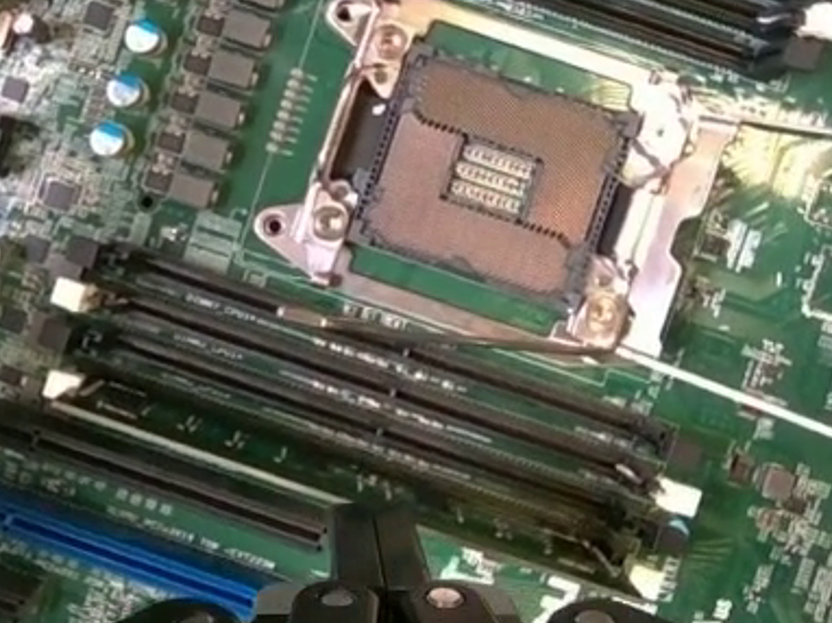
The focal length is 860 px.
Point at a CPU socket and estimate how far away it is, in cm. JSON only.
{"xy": [549, 197], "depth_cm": 21.2}
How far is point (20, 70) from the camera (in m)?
0.22
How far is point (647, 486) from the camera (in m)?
0.20
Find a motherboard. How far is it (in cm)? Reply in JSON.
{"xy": [549, 245], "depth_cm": 21.1}
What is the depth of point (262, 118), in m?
0.21
